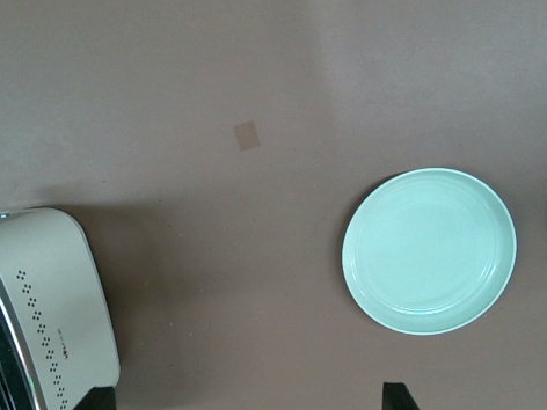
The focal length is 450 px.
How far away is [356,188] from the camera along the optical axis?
52.1 cm

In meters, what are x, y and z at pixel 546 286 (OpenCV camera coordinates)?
(0.332, 0.099, 0.533)

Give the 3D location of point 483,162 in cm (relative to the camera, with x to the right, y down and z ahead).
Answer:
(24.1, -4.8, 51.1)

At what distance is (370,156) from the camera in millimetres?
515

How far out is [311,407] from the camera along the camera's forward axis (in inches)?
22.61

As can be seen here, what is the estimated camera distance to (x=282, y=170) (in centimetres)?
52.1

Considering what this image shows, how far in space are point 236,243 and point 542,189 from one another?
1.190ft

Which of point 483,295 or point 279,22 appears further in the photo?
point 483,295

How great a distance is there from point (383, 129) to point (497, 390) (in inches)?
14.50

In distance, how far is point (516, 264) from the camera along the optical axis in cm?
53.0

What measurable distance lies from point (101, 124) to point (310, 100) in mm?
239

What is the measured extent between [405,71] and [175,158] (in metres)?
0.275

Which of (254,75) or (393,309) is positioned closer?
(254,75)

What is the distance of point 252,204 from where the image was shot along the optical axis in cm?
53.0

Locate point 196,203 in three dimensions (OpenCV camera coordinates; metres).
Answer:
(-0.091, -0.002, 0.532)

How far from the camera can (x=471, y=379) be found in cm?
55.8

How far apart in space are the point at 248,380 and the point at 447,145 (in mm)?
379

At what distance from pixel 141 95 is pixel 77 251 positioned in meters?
0.189

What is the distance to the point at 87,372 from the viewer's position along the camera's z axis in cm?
46.9

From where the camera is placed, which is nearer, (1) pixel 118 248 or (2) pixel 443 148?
(2) pixel 443 148

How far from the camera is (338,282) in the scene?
54.3 cm
